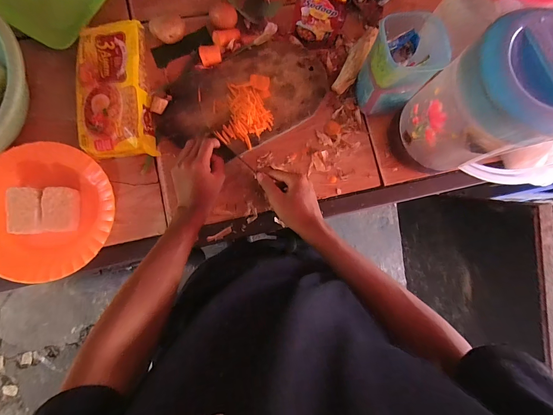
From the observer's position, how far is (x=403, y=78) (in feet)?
1.58

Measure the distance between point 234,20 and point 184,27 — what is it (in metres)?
0.09

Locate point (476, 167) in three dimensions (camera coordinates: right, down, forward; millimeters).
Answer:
(319, -66, 488)

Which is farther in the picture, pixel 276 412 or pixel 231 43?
pixel 231 43

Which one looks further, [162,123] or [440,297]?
[440,297]

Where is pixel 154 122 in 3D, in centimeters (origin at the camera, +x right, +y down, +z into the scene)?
(-21.9, -15.4, 52.4)

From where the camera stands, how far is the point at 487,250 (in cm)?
82.1

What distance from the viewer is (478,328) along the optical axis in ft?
3.04

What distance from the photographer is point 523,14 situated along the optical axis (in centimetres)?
33.8

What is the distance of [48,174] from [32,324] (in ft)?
3.77

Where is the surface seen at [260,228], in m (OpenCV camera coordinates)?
(-0.029, 0.036, 0.537)

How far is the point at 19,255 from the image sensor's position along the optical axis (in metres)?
0.47

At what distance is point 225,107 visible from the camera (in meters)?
0.54

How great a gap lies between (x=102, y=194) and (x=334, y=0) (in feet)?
1.69

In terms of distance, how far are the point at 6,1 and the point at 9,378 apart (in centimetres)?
146.3

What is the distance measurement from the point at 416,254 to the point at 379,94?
80.9 centimetres

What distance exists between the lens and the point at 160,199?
20.58 inches

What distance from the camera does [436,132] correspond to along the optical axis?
0.44 meters

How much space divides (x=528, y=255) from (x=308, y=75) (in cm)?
63.6

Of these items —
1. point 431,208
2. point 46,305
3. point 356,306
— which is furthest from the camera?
point 46,305

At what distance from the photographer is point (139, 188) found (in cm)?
51.7

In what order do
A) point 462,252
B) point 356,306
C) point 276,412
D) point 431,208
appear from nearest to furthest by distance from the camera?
point 276,412
point 356,306
point 462,252
point 431,208

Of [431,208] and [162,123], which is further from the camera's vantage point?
[431,208]
